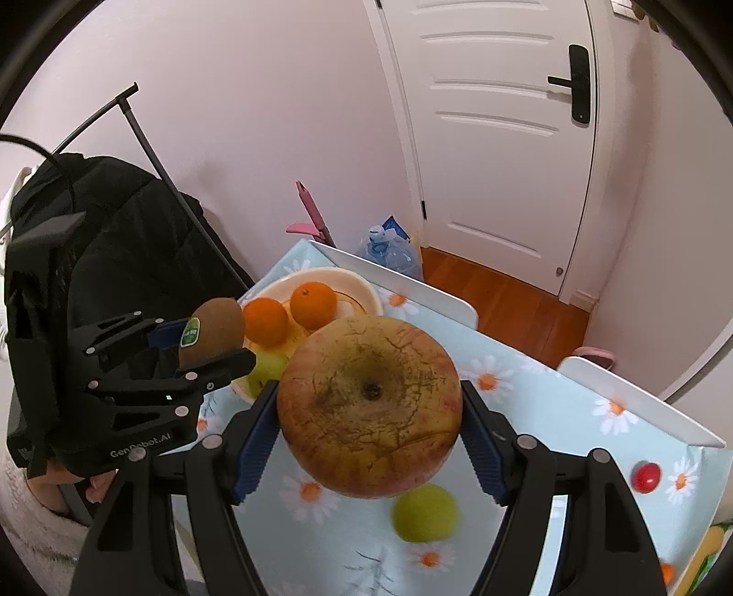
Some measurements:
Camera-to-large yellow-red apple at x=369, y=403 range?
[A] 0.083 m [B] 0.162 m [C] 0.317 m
A
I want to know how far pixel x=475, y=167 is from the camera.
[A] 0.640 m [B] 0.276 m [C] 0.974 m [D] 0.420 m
C
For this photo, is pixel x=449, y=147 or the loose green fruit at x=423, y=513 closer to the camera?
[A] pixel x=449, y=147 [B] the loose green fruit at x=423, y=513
B
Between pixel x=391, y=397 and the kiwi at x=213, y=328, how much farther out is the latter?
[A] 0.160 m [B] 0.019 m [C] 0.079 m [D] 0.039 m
C
